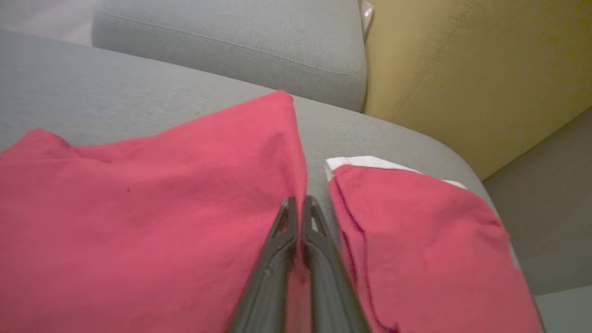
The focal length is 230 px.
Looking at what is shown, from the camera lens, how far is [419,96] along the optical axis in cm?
37.2

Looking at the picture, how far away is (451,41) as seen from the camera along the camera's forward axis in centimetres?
30.6

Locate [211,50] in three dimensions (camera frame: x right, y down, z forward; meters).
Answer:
(-0.154, -0.242, 0.405)

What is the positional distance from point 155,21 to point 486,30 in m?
0.523

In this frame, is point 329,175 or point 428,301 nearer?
point 428,301

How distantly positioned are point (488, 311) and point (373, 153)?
0.178m

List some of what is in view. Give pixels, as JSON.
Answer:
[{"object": "red garment", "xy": [162, 208]}]

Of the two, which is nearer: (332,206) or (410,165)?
(332,206)

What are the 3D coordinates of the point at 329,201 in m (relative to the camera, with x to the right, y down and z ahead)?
(0.029, 0.015, 0.201)

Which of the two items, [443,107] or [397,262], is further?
[443,107]

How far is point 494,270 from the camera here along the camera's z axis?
0.549 ft

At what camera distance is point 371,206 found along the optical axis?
0.552 ft

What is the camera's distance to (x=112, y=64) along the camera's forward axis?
261mm

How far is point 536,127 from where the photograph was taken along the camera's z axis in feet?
1.199

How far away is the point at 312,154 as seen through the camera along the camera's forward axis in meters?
0.236

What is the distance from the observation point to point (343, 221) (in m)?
0.162

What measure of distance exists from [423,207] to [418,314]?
80 mm

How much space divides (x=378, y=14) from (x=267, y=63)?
36.6 cm
